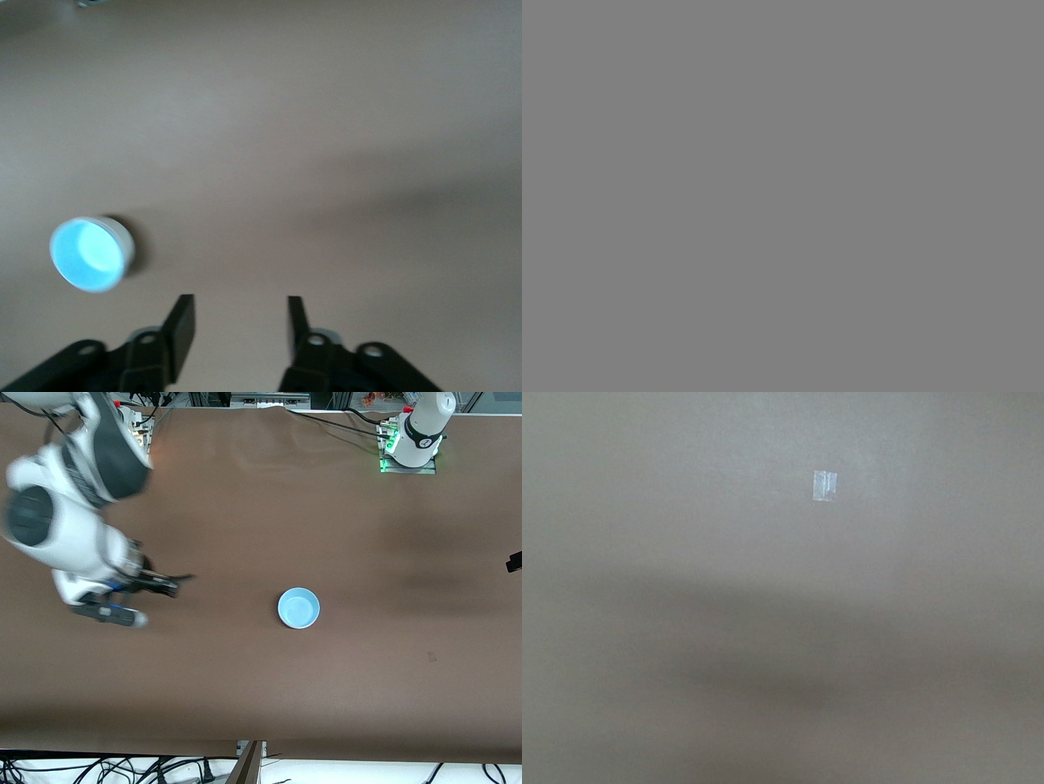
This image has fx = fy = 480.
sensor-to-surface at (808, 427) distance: 0.517 meters
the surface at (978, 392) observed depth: 0.511 meters
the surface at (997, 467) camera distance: 0.522 meters
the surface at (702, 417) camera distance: 0.516 meters
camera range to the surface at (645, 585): 0.543 meters
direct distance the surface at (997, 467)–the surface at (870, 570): 0.172 meters
